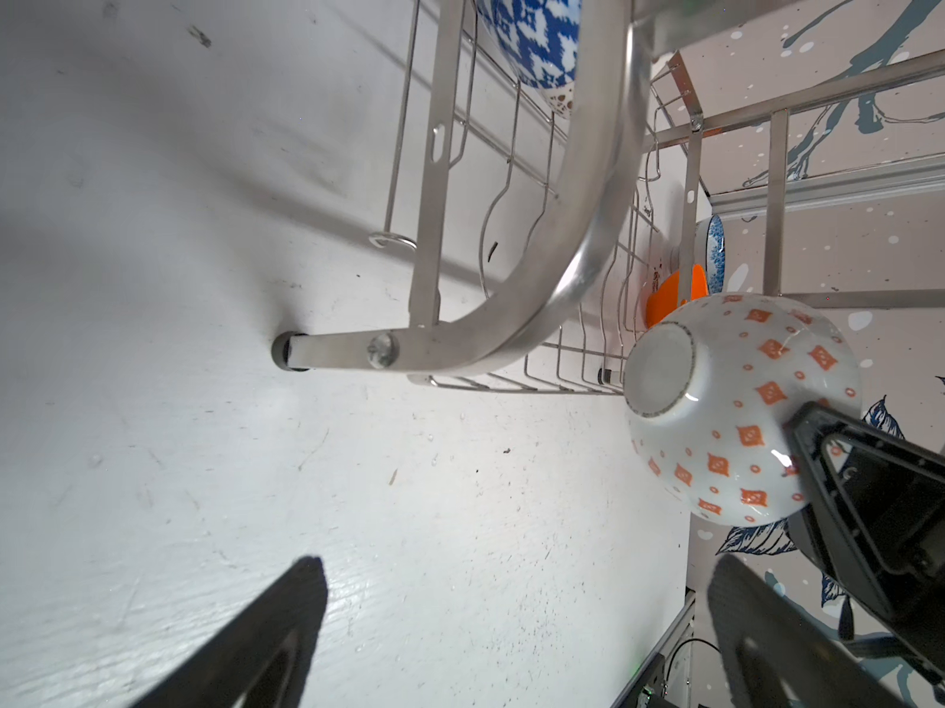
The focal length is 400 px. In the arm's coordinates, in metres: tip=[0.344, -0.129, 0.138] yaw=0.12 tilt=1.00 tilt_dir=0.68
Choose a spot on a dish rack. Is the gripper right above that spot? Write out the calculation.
Dish rack: at (531, 325)
Where the gripper would land: (273, 473)
Gap right in the picture ≈ -0.004 m
Gap up in the picture ≈ 0.055 m
Picture right, in the arm's axes = (cos(yaw), sin(yaw)) = (cos(0.12), sin(0.12)) = (0.993, 0.120)
Picture up, in the arm's axes = (-sin(yaw), cos(yaw)) = (-0.120, 0.993)
Move = gap right · picture right + gap up · picture up = -0.004 · (0.993, 0.120) + 0.055 · (-0.120, 0.993) = (-0.011, 0.054) m
New position = tip + move = (0.344, -0.129) + (-0.011, 0.054) = (0.333, -0.075) m
Length of the move = √((-0.011)² + 0.054²) = 0.055 m
Lined up (within 0.02 m)? 0.055 ≥ 0.02, so no
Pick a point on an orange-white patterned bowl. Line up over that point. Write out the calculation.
Orange-white patterned bowl: at (724, 370)
Where the gripper would land: (273, 473)
Gap right in the picture ≈ 0.121 m
Gap up in the picture ≈ 0.041 m
Picture right, in the arm's axes = (cos(yaw), sin(yaw)) = (cos(0.12), sin(0.12)) = (0.993, 0.120)
Picture up, in the arm's axes = (-sin(yaw), cos(yaw)) = (-0.120, 0.993)
Move = gap right · picture right + gap up · picture up = 0.121 · (0.993, 0.120) + 0.041 · (-0.120, 0.993) = (0.115, 0.055) m
New position = tip + move = (0.344, -0.129) + (0.115, 0.055) = (0.459, -0.074) m
Length of the move = √(0.115² + 0.055²) = 0.127 m
Lined up before moving (within 0.02 m)? 0.127 ≥ 0.02, so no
